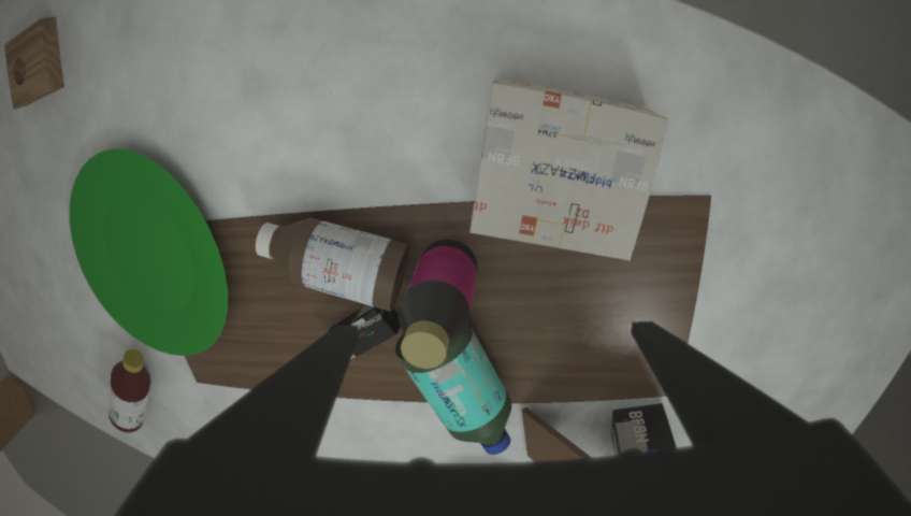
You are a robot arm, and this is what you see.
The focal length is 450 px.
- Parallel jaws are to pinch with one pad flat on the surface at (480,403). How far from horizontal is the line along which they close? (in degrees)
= 53
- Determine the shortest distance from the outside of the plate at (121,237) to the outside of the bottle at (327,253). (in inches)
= 2.4
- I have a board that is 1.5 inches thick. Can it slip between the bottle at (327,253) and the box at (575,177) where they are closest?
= yes
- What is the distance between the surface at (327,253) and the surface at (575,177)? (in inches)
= 7.8
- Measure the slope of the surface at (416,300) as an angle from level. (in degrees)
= 63
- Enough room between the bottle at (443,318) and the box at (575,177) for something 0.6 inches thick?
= yes
